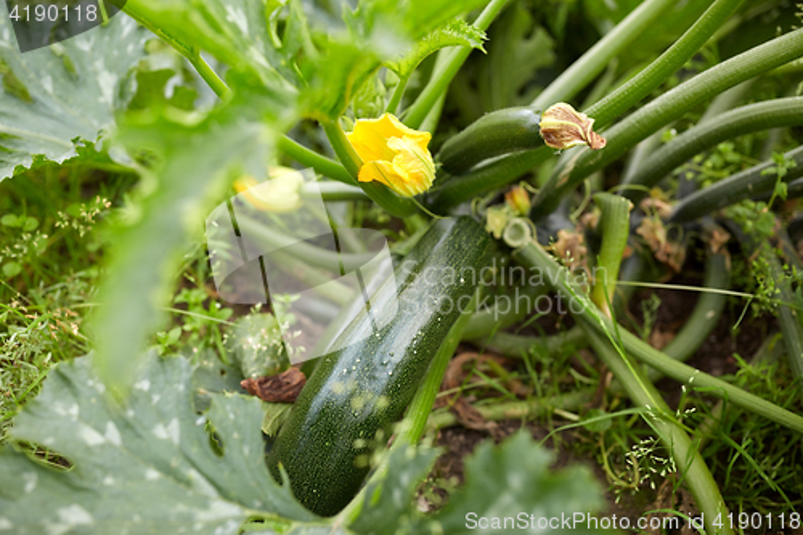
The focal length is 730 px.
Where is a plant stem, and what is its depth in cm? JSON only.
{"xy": [418, 405], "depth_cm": 47.5}
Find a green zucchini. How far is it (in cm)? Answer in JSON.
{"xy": [378, 368], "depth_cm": 46.0}
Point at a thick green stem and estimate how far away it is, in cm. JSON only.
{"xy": [517, 408], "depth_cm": 57.2}
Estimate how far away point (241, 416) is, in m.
0.387
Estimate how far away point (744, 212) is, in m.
0.560
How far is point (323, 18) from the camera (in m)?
0.628
